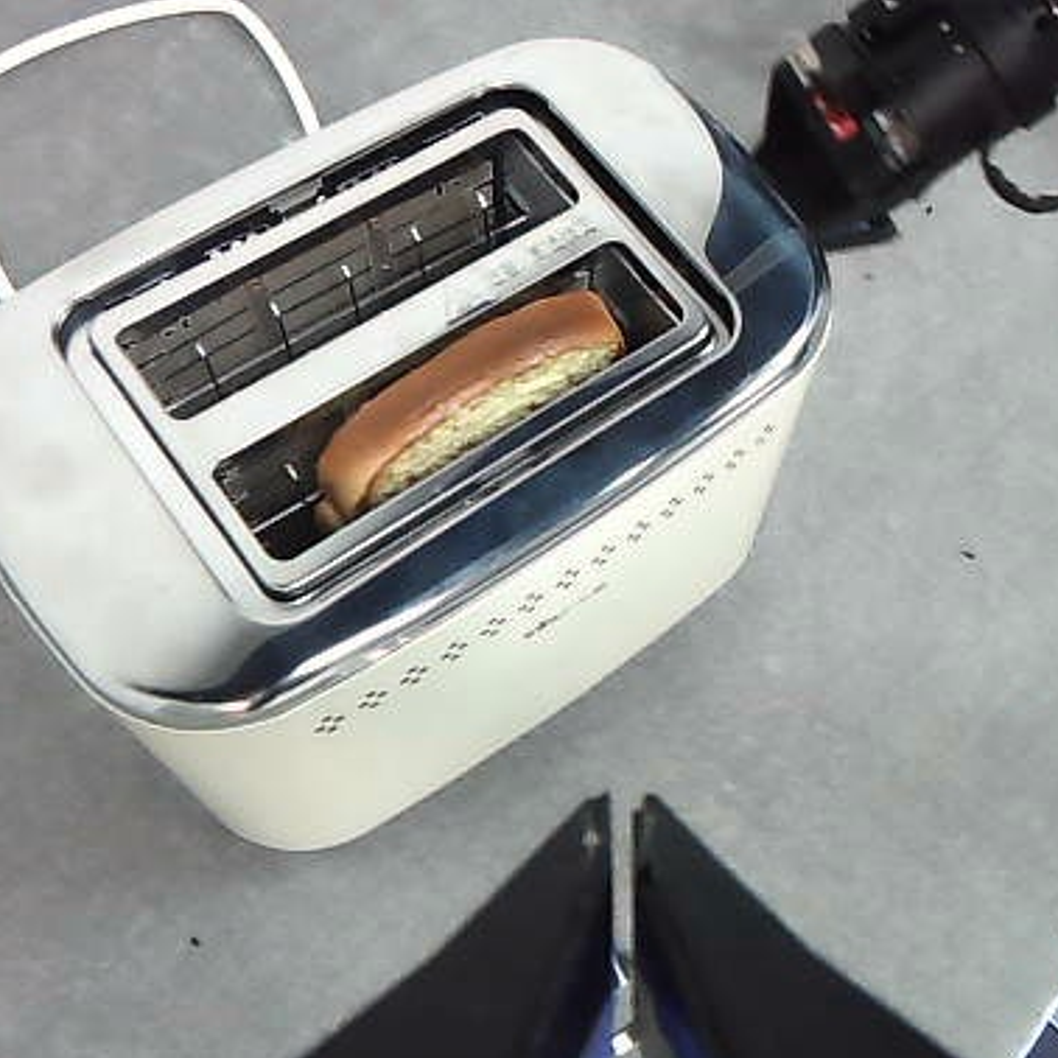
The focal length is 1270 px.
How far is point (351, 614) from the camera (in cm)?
32.5
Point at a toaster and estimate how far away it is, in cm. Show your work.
Position in the image: (549, 583)
Opposite edges: (10, 593), (669, 78)
Apparent size = √((669 - 10)² + (593 - 78)²) = 836 px
Actual size ≈ 25.1 cm
Distance = focal length × actual size / apparent size = 1270 × 25.1 / 836 = 38.1 cm
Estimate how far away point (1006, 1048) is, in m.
0.471
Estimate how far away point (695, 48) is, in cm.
65.2
